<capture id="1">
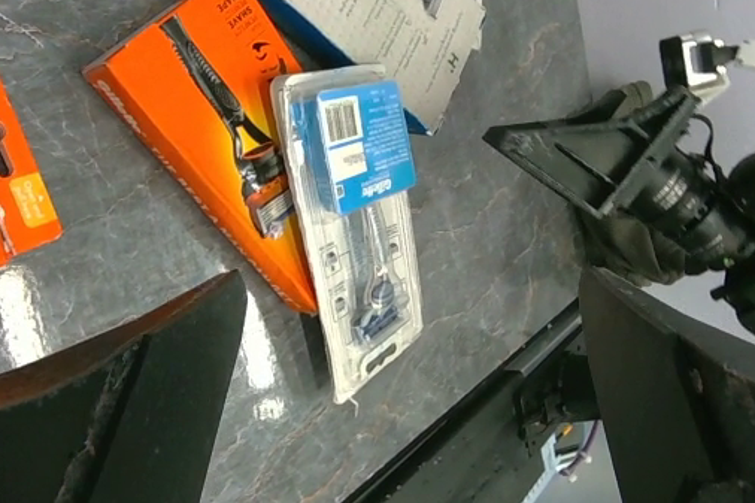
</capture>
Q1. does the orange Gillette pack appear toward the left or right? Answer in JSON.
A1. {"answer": "left"}

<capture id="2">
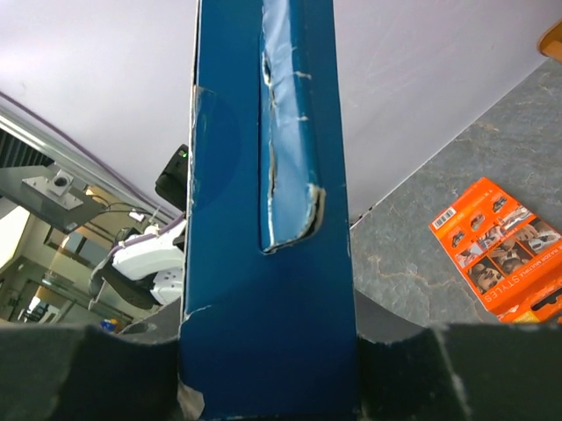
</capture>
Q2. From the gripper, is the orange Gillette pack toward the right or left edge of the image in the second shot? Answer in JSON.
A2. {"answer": "right"}

